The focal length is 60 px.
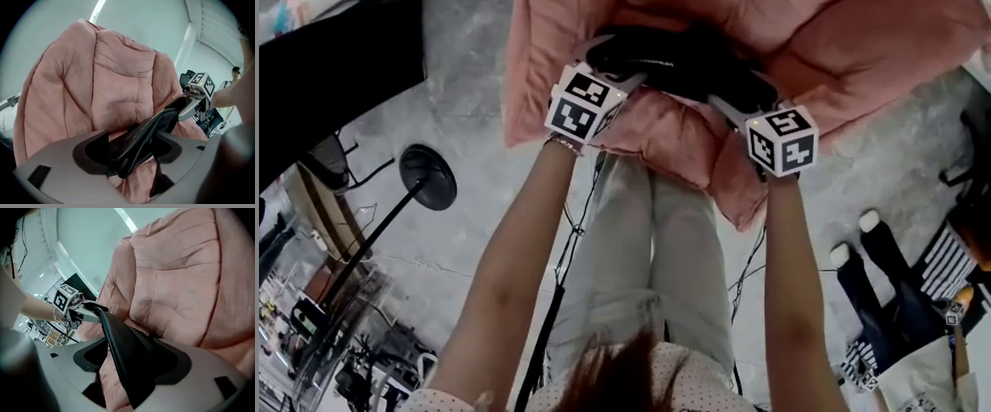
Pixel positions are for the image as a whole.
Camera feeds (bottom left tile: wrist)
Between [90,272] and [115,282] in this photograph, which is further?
[90,272]

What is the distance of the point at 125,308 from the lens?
14.46 inches

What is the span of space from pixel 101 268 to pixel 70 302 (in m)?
0.895

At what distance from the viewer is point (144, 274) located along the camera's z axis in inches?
10.66

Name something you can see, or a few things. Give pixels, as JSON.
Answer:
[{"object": "backpack", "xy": [123, 347]}]

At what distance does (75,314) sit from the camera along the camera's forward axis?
0.178 meters

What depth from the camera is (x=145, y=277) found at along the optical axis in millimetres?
270

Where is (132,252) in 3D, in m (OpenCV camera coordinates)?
(0.028, -0.304, 0.258)

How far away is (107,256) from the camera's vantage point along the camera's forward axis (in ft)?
1.899

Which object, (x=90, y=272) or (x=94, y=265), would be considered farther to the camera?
(x=90, y=272)

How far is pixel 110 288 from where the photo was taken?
1.114 ft

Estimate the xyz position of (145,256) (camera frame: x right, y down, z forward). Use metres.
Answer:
(0.079, -0.238, 0.221)

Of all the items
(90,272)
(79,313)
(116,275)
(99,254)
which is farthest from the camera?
(90,272)

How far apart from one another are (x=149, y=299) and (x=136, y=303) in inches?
3.11

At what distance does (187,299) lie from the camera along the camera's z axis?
5.74 inches

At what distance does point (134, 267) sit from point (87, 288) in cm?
100.1

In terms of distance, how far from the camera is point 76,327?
0.202 meters

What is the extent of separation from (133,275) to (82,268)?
1541 mm
